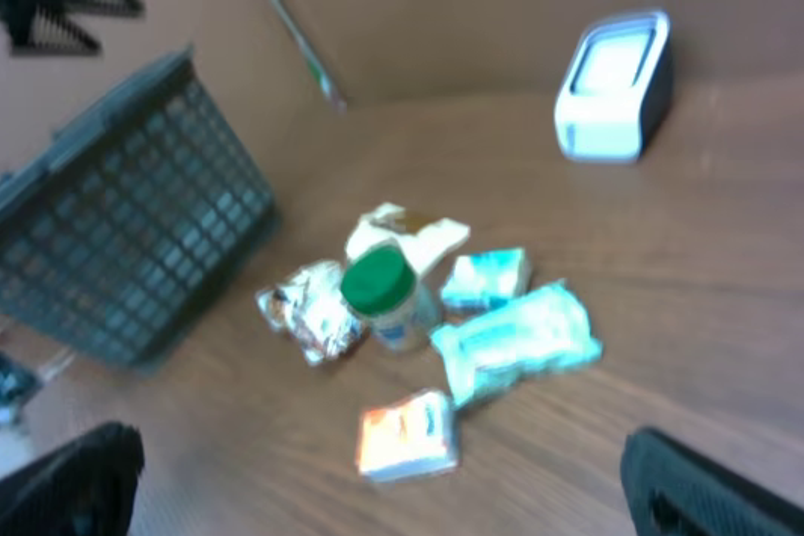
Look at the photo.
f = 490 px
Question for the scene: gripper goes 380 millimetres ahead in its facing direction — is the green packet still beyond it? No
In which direction and by how much should the end effector translate sideways to align with the green packet (mm)? right 101
